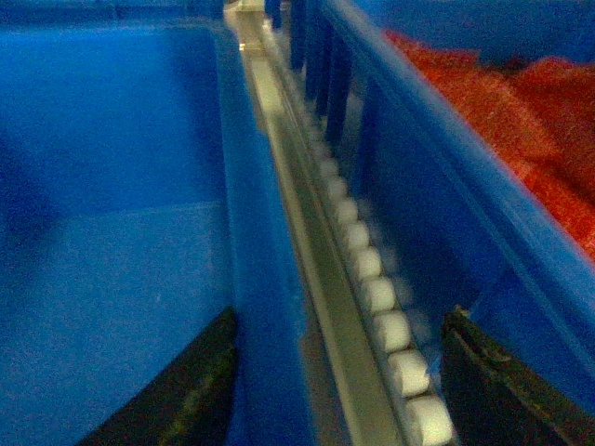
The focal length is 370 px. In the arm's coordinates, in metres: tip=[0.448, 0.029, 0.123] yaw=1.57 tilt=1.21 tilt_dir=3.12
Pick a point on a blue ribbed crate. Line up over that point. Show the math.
Blue ribbed crate: pixel (143, 225)
Spot straight below the gripper: (302, 434)
Gap right in the image ≈ -0.143 m
Gap up in the image ≈ 0.161 m
Image right, in the arm's axes = (cos(yaw), sin(yaw)) = (cos(1.57), sin(1.57)) = (0.001, 1.000)
Image up, in the arm's axes = (-sin(yaw), cos(yaw)) = (-1.000, 0.001)
Move = gap right * image right + gap up * image up = -0.143 * (0.001, 1.000) + 0.161 * (-1.000, 0.001) = (-0.161, -0.143) m
Target = tip + move = (0.448, 0.029) + (-0.161, -0.143) = (0.287, -0.114) m
Distance to move = sqrt((-0.161)^2 + (-0.143)^2) = 0.215 m
Lined up before moving (within 0.02 m)? 0.215 >= 0.02, so no
